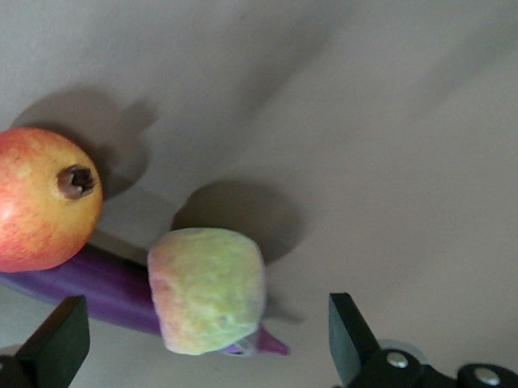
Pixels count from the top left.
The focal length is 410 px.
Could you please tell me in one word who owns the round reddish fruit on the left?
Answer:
Unknown
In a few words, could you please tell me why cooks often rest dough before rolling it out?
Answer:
To relax the gluten
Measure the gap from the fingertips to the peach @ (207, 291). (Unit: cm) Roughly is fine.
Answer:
~6 centimetres.
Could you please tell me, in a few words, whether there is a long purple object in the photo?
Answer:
Yes, there is
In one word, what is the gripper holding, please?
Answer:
Nothing
